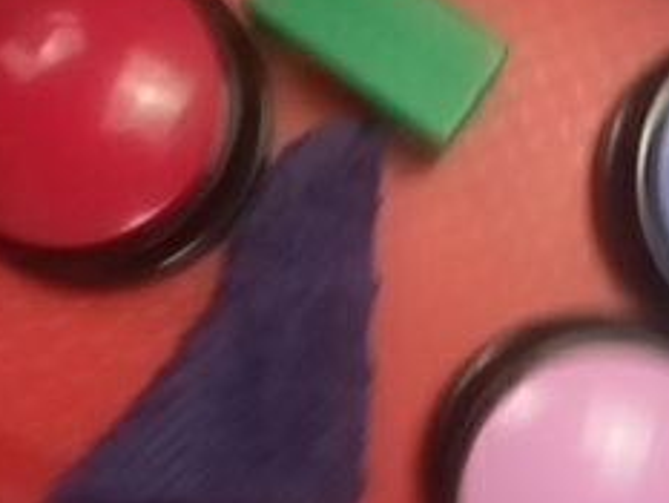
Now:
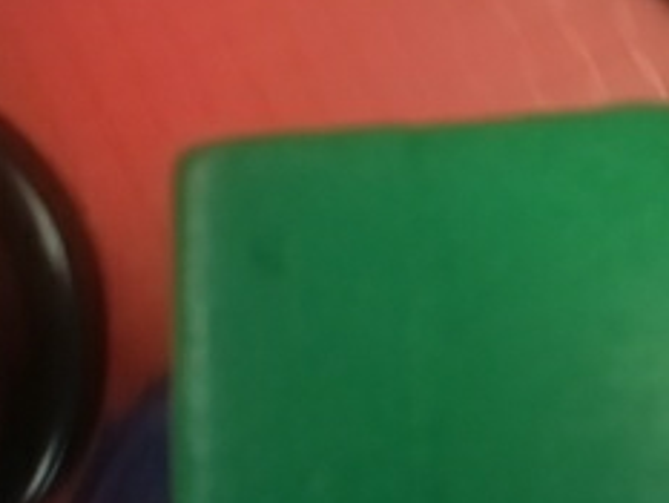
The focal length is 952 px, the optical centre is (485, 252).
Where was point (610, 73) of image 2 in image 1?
out of view
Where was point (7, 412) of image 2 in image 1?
[229, 151]
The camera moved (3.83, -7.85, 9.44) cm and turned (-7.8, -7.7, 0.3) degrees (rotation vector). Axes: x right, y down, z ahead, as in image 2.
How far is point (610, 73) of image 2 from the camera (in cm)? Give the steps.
In image 1: out of view, so can't triangulate
Depth ≈ 14.5 cm
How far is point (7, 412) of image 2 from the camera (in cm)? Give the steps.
In image 1: (229, 151)
Lens distortion: too large to triangulate
Depth ≈ 13.5 cm
